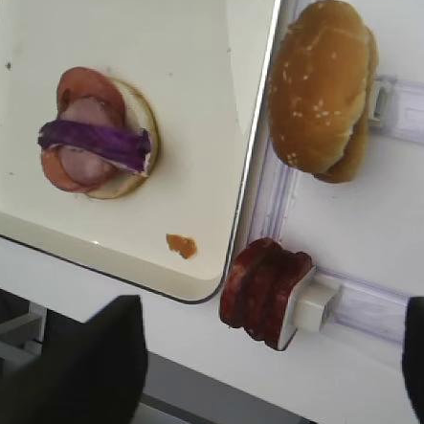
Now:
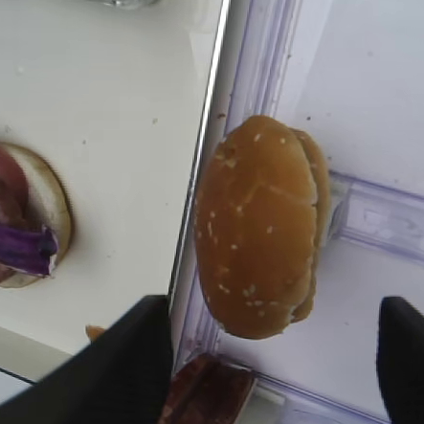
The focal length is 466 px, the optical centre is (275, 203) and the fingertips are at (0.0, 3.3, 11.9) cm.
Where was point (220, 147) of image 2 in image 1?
[290, 27]
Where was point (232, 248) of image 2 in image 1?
[303, 79]
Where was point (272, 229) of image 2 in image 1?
[335, 54]
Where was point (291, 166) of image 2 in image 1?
[349, 15]
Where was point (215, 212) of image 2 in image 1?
[289, 61]
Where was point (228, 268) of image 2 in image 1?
[301, 97]
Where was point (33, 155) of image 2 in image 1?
[130, 87]
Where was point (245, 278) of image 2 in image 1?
[315, 97]
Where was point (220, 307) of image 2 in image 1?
[293, 135]
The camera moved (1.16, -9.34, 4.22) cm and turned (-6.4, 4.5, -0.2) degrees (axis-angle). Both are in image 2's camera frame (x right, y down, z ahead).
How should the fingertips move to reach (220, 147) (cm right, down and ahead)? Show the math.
Same point in image 1: (290, 27)
Lens distortion: small
Without the rotation = (290, 27) rotated by (6.4, -4.5, 0.2) degrees = (254, -36)
Disparity in y = -36 - 147 = -183 px
Pixels from centre = -36 - 203 = -239 px
Depth = (focal length × move down - pixels from centre × move ahead) / disparity = (466 × (-9.34) - (-239) × 4.22) / (-183) = (-4352.44 - (-1008.58)) / (-183) = -3343.86 / (-183) = 18.3 cm
Right of the camera = (x - centre x) × depth / focal length = (220 - 275) × 18.3 / 466 = -2.2 cm
Down from the camera = (y - centre y) × depth / focal length = (147 - 203) × 18.3 / 466 = -2.2 cm
From the fingertips = (right, down, depth) - fingertips = (-2.2, -2.2, 18.3) - (0.0, 3.3, 11.9) = (-2.2, -5.5, 6.4) cm
Between the fingers? no
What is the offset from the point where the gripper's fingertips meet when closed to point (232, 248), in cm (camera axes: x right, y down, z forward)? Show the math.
Same point in image 1: (303, 79)
Lens distortion: small
Without the rotation = (303, 79) rotated by (6.4, -4.5, 0.2) degrees = (267, 22)
Disparity in y = 22 - 248 = -226 px
Pixels from centre = 22 - 203 = -181 px
Depth = (focal length × move down - pixels from centre × move ahead) / disparity = (466 × (-9.34) - (-181) × 4.22) / (-226) = (-4352.44 - (-763.82)) / (-226) = -3588.62 / (-226) = 15.9 cm
Right of the camera = (x - centre x) × depth / focal length = (232 - 275) × 15.9 / 466 = -1.5 cm
Down from the camera = (y - centre y) × depth / focal length = (248 - 203) × 15.9 / 466 = 1.5 cm
From the fingertips = (right, down, depth) - fingertips = (-1.5, 1.5, 15.9) - (0.0, 3.3, 11.9) = (-1.5, -1.8, 4.0) cm
Between the fingers? no
